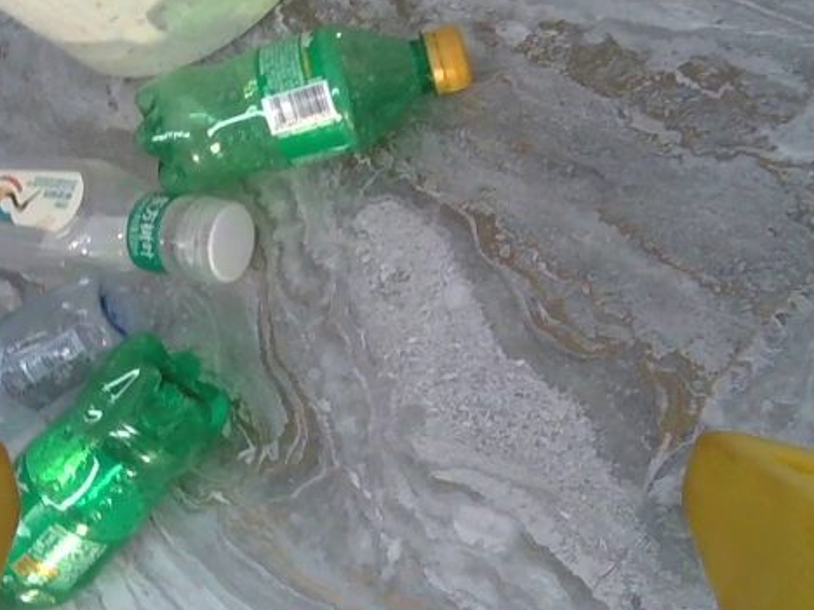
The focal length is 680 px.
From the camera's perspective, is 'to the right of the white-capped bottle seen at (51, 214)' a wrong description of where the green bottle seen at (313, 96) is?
no
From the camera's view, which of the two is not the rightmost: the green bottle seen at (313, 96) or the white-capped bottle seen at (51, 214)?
the white-capped bottle
